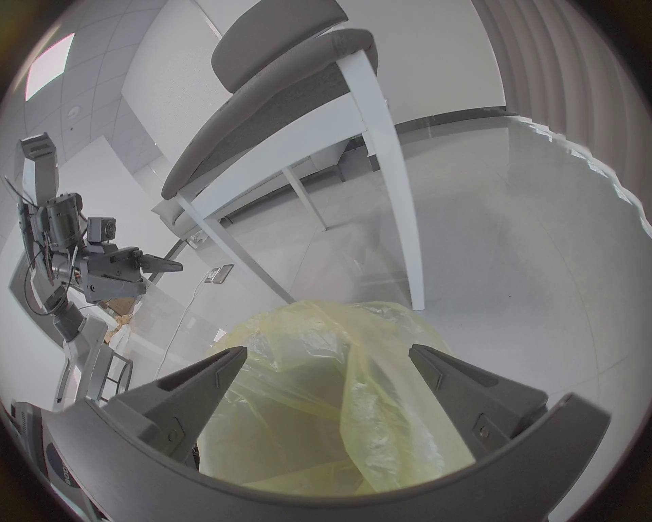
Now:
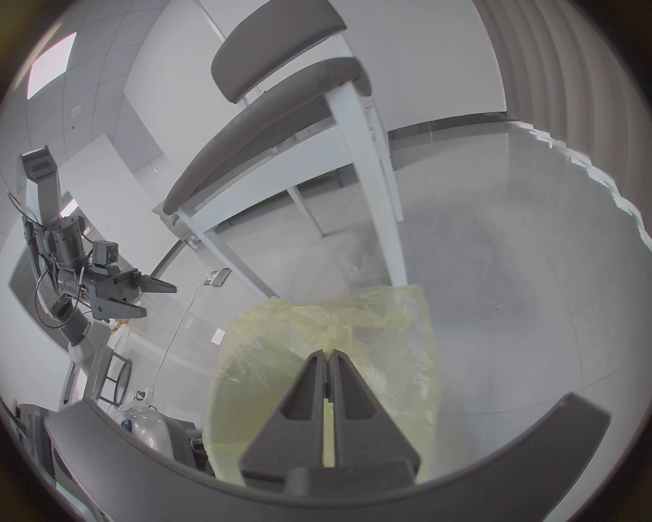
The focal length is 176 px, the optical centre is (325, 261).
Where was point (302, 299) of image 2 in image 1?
[306, 292]
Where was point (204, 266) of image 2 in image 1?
[205, 265]
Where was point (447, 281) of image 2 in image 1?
[457, 269]
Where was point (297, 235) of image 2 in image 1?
[300, 230]
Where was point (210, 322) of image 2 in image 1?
[211, 322]
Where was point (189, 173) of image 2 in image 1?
[190, 150]
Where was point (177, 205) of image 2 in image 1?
[176, 189]
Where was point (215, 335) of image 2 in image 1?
[217, 335]
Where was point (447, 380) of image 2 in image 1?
hidden
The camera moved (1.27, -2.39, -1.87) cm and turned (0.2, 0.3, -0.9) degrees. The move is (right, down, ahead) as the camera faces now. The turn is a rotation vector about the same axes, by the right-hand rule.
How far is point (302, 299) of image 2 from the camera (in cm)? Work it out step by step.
Match in image 1: (306, 292)
Lens distortion: small
Without the rotation = (306, 292) rotated by (-0.2, -0.3, 0.9) degrees = (305, 292)
Shift in y = 292 - 299 = -7 px, too small to triangulate
Depth ≈ 57.0 cm
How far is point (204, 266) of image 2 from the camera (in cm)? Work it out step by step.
Match in image 1: (205, 265)
Lens distortion: too large to triangulate
Depth ≈ 127.3 cm
